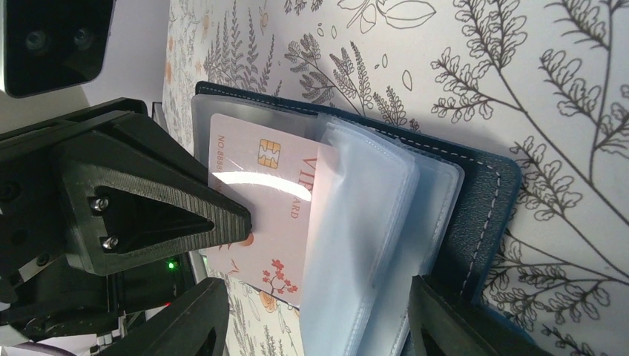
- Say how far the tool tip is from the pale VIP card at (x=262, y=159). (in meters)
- 0.060m
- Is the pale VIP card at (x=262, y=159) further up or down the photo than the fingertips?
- up
